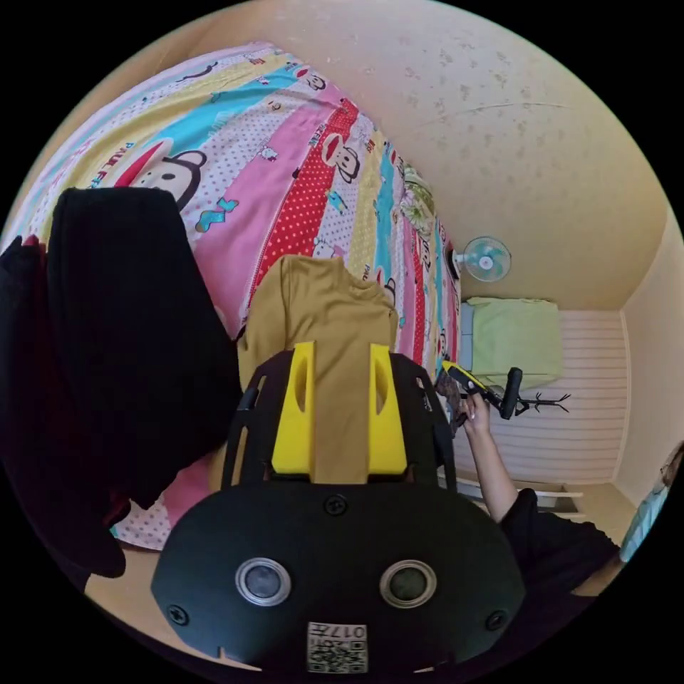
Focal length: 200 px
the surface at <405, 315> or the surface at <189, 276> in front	The surface at <189, 276>
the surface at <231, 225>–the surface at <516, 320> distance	90.4 inches
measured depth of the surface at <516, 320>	61.3 inches
